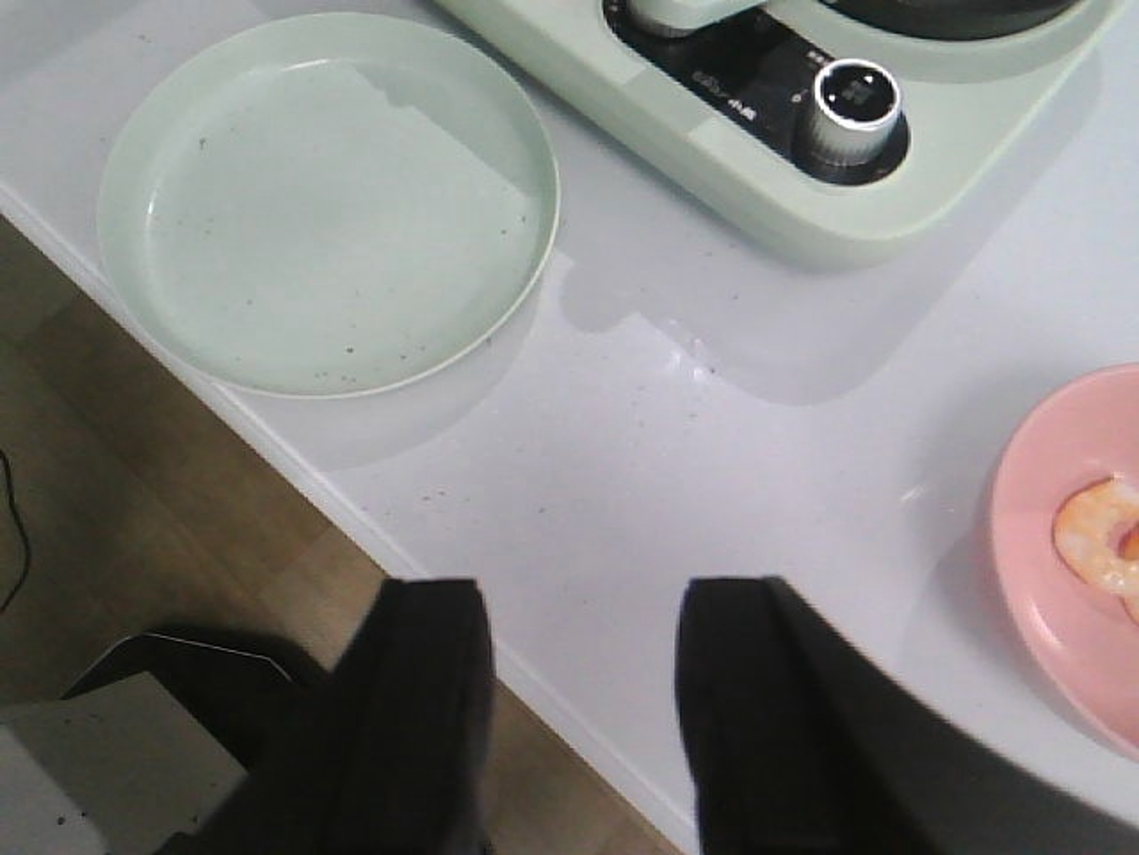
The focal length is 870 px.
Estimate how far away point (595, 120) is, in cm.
36.6
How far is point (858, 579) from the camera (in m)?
0.331
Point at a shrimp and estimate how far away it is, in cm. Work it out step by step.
Location: (1093, 526)
Edges: (1096, 483), (1096, 586)
Size in pixels = 586 − 483 = 103 px
Real size ≈ 3.8 cm
Depth = focal length × real size / size in pixels = 870 × 3.8 / 103 = 32.1 cm
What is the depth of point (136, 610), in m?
1.081
